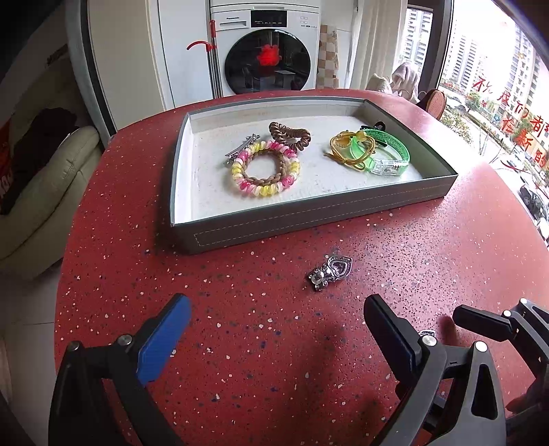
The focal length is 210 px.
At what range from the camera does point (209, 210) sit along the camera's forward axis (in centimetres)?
17.6

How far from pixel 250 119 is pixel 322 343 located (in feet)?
0.948

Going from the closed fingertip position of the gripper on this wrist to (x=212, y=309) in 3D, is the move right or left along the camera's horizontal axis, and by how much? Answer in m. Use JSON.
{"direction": "left", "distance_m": 0.042}

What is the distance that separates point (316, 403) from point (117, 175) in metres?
0.329

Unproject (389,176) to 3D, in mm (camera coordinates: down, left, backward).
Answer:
(-64, -125, -205)

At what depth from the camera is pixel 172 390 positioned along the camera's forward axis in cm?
9.5

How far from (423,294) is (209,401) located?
0.168 metres

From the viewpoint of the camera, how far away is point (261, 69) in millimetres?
904

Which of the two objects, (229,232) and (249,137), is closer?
(229,232)

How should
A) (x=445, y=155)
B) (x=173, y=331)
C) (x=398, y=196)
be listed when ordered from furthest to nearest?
(x=445, y=155)
(x=398, y=196)
(x=173, y=331)

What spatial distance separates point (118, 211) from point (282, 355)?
215 mm

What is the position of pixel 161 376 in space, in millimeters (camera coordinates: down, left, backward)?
(92, 75, -100)

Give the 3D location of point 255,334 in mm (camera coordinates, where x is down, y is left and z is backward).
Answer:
(62, 13, -120)

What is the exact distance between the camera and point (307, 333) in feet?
0.396

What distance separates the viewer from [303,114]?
0.287 m

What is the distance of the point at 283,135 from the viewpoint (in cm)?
24.4

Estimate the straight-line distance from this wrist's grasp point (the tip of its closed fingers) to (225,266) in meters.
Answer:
0.043

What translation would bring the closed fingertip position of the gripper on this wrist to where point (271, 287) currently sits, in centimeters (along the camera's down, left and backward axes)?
(0.1, 0.3, -0.8)

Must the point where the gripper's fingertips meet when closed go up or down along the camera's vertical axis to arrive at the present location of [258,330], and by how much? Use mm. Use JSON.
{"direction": "down", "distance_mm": 25}

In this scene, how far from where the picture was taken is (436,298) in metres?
0.128

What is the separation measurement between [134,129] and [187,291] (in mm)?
373

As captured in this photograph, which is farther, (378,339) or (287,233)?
(287,233)

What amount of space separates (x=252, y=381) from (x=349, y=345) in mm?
64

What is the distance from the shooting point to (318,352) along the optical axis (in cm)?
11.3

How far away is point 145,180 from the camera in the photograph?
0.687 feet

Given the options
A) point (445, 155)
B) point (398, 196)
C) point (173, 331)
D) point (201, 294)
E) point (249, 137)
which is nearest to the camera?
point (173, 331)

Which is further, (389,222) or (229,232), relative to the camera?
(389,222)
